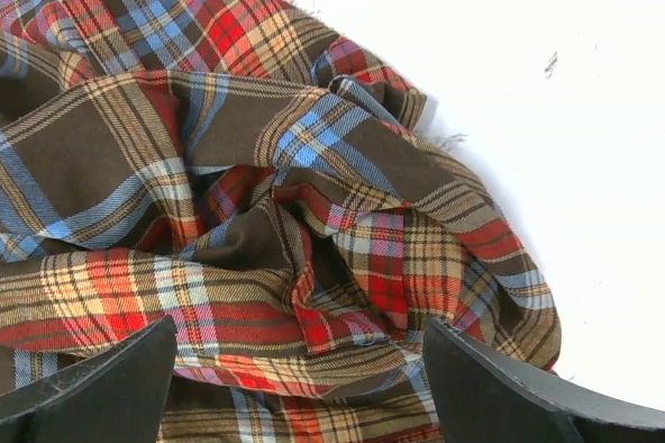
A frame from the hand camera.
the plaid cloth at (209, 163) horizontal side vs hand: left
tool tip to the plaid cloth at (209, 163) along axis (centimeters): 9.4
